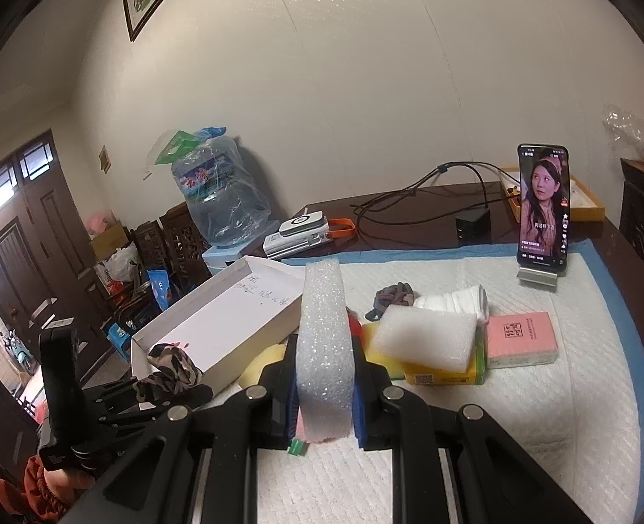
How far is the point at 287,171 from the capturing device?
0.913m

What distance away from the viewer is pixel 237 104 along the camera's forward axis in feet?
2.735

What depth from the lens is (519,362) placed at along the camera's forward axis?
0.573 feet

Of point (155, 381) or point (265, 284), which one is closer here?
point (155, 381)

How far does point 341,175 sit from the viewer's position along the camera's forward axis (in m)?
0.830

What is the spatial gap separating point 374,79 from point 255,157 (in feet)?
1.763

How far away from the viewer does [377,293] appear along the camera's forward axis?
326 millimetres

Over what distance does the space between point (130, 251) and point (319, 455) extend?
91.41 inches

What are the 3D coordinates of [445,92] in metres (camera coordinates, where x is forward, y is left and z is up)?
(0.537, -0.324, 0.454)

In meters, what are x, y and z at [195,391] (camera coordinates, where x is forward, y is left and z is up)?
(0.192, 0.112, -0.112)

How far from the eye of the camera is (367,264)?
432 millimetres

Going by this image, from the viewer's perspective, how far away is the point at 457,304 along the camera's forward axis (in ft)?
0.741

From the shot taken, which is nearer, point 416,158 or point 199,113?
point 416,158

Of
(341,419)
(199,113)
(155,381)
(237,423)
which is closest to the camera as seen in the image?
(237,423)

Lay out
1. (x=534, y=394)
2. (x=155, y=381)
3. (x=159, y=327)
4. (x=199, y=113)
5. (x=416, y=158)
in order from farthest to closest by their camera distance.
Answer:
1. (x=199, y=113)
2. (x=416, y=158)
3. (x=159, y=327)
4. (x=155, y=381)
5. (x=534, y=394)

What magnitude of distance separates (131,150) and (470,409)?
1.995m

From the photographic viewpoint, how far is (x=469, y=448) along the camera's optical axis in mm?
46

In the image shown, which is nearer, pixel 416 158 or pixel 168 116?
pixel 416 158

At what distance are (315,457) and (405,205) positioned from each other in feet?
1.887

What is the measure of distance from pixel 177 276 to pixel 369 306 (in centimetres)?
150.8

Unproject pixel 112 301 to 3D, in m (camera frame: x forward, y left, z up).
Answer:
(1.767, 1.861, -0.322)

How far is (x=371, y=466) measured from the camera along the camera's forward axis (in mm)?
158

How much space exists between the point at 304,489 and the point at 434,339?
167 millimetres
